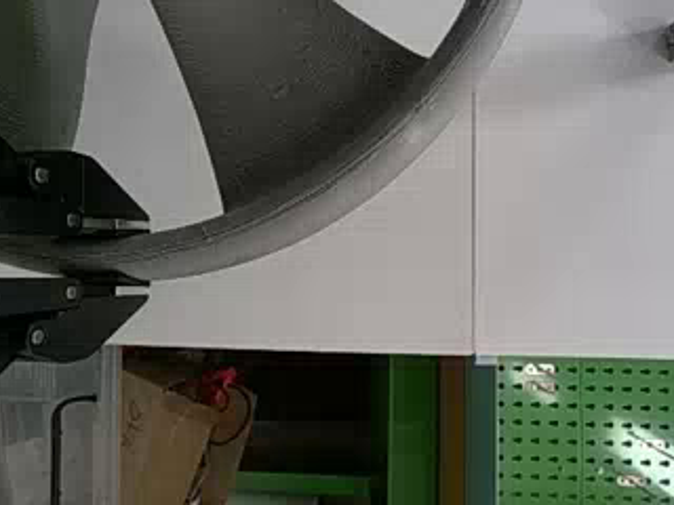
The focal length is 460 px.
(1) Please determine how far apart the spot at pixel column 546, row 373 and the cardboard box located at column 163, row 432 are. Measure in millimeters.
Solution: 1013 mm.
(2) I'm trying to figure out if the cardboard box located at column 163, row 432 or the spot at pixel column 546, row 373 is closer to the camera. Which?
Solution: The cardboard box located at column 163, row 432.
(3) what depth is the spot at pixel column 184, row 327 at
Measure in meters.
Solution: 0.436 m.
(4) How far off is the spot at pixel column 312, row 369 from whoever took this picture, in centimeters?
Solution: 137.5 cm.
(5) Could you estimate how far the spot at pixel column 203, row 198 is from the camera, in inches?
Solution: 17.3 in.
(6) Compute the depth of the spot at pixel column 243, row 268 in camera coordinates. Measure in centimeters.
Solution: 43.5 cm.
